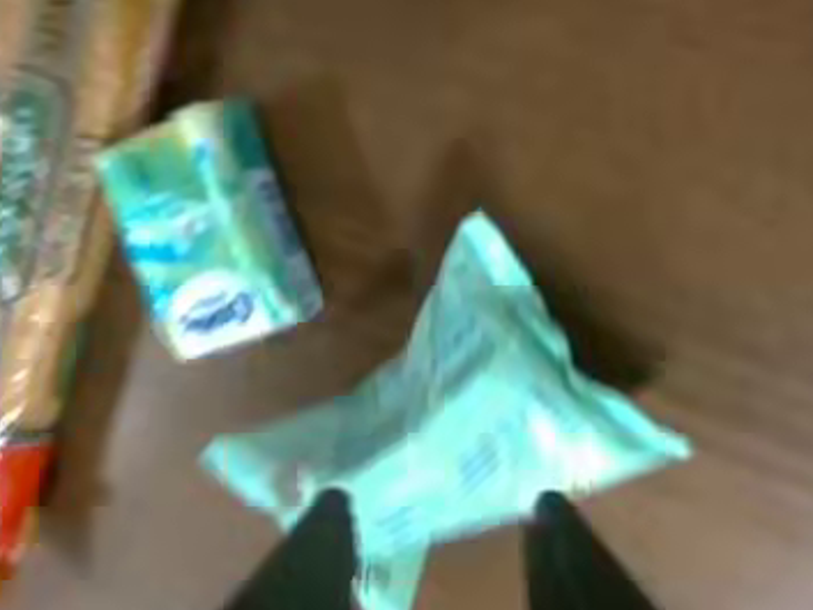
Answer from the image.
To get my fingers lined up with the packet seen at (457, 408), which way and how far do I move sideways? Measure in millimeters.
4 to the right

Is the gripper going to be short of the packet seen at (457, 408) even after moving 66 millimeters in the direction it points?
Yes

